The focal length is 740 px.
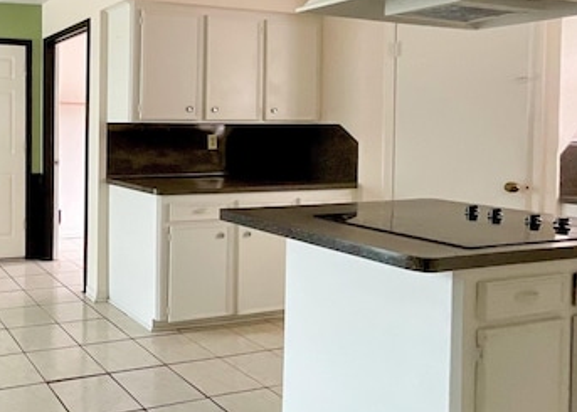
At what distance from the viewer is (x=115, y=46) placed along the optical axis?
15.2 feet

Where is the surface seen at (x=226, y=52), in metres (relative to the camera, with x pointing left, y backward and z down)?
(0.40, -4.73, -0.98)

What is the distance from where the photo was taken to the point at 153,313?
431cm

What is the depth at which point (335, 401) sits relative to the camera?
2.61m

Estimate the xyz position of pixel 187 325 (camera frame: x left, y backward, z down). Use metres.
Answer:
(0.61, -4.40, 0.71)

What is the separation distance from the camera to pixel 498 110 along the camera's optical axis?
13.5 ft

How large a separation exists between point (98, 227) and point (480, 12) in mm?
3043

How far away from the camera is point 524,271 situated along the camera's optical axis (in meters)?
2.21

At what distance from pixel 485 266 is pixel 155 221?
2.54m

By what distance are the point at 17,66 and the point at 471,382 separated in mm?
5248

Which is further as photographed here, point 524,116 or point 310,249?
point 524,116

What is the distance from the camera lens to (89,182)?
4968 millimetres

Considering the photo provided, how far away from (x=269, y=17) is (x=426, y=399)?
3275 millimetres

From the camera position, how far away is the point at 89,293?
16.7ft

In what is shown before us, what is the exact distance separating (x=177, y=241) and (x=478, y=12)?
225 cm

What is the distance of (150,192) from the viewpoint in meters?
4.25

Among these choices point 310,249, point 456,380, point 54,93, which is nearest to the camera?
point 456,380

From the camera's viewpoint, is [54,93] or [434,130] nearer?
[434,130]

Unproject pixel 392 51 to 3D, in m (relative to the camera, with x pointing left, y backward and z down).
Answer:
(-0.63, -4.58, -0.95)

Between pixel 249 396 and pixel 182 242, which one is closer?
pixel 249 396

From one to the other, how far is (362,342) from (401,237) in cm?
39

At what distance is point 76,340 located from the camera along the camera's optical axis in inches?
161

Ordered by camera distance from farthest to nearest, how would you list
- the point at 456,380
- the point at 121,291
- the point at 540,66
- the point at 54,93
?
the point at 54,93
the point at 121,291
the point at 540,66
the point at 456,380
